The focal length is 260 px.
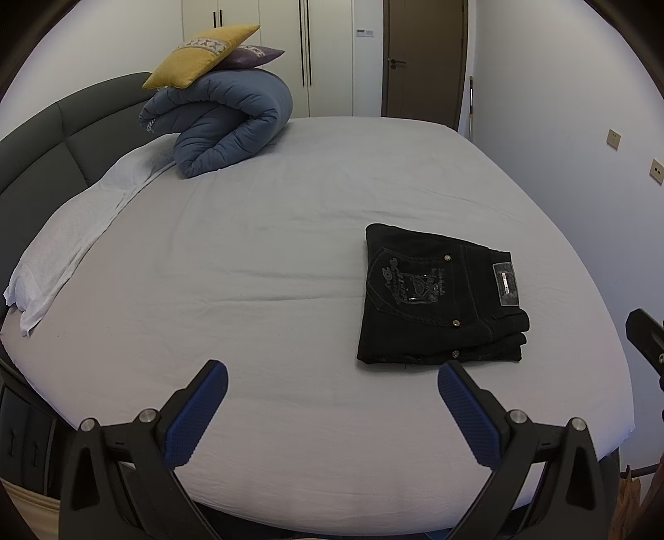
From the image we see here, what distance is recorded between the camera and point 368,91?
202.8 cm

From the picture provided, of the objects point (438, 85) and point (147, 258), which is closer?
point (147, 258)

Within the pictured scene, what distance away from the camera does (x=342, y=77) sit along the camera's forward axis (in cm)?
188.7

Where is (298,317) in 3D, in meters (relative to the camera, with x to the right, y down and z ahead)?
(-0.049, 0.054, 0.398)

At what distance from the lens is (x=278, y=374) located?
33.2cm

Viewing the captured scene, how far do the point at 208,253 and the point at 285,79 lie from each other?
231.1 centimetres

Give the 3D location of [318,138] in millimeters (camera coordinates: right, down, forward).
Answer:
(-50, -687, 1064)

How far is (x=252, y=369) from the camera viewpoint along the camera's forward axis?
1.106 feet

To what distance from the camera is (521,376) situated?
0.292m

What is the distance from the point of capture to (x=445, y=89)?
1931 mm

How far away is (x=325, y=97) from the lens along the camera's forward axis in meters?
2.032

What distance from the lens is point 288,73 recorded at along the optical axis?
179.2cm

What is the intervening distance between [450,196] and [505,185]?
11.71 inches

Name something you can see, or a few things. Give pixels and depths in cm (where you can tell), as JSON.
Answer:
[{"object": "rolled blue duvet", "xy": [224, 125], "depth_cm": 81.8}, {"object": "dark headboard", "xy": [54, 125]}, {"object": "white pillow", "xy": [71, 245]}, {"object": "yellow cushion", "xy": [199, 54]}, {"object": "grey bed sheet", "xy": [249, 270], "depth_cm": 47.9}]

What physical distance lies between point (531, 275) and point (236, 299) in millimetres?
609

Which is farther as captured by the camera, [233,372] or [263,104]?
[263,104]

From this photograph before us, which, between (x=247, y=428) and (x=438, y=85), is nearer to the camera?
(x=247, y=428)

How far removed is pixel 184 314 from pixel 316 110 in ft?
8.162
